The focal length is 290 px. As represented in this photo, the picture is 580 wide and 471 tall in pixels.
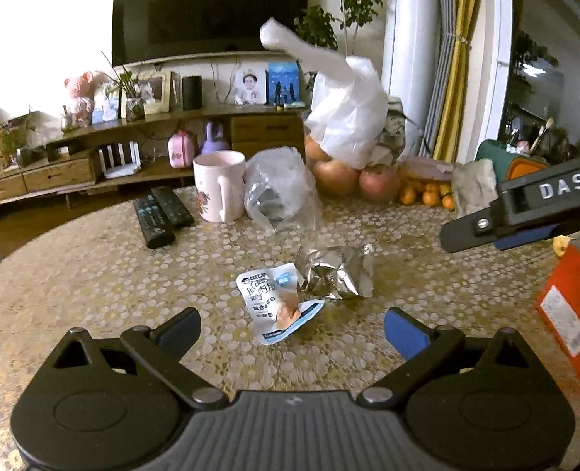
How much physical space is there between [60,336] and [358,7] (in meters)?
1.888

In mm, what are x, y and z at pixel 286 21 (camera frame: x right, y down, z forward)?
(-23, -1274, 1372)

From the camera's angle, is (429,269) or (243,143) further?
(243,143)

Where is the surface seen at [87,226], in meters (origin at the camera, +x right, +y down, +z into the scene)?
(-0.363, -0.018, 0.428)

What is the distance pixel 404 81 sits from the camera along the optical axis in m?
1.420

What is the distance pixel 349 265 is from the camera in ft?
0.981

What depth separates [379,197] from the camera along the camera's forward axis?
0.512m

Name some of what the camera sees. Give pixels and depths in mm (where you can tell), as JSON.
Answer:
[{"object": "white bag", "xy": [346, 111], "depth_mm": 400}, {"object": "crumpled foil packet", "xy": [337, 275], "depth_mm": 291}, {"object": "tabletop", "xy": [103, 285], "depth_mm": 311}, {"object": "clear plastic bag", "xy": [281, 188]}, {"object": "pink mug", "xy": [219, 188], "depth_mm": 415}, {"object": "orange box", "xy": [570, 320]}]

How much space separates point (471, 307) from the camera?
0.990ft

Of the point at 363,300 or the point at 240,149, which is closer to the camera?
the point at 363,300

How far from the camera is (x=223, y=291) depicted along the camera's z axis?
32.2 cm

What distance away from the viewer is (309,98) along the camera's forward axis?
1.709 meters

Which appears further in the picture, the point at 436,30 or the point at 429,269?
the point at 436,30

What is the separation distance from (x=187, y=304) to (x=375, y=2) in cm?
183.8

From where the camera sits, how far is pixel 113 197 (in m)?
1.520

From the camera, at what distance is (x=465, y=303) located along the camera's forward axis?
1.013ft

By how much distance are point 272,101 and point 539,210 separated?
1843 mm

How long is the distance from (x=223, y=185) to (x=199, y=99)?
57.11 inches
